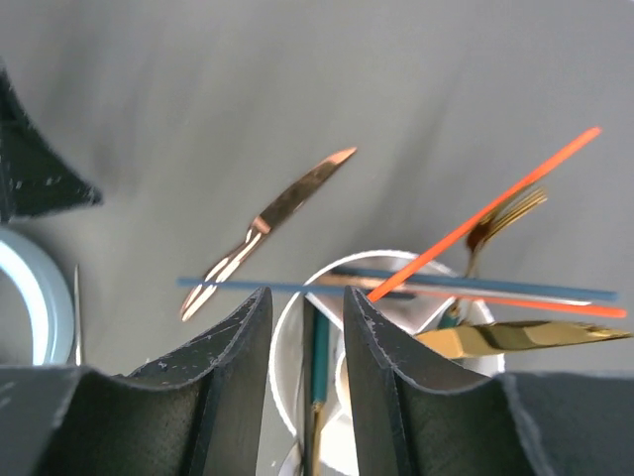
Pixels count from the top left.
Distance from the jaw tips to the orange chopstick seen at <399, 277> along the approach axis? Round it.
6 cm.
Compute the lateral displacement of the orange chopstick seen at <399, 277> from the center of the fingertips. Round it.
Right by 6 cm.
